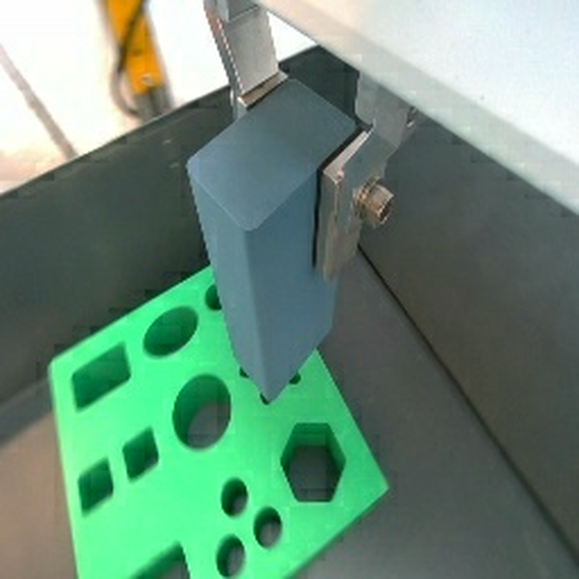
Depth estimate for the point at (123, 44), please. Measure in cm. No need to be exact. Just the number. 33
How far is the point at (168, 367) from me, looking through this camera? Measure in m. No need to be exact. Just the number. 0.33
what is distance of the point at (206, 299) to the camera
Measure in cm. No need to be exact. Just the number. 37
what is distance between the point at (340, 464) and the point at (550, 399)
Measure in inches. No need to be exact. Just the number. 7
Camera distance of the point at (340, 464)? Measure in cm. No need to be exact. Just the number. 31
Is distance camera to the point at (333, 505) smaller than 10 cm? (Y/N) N
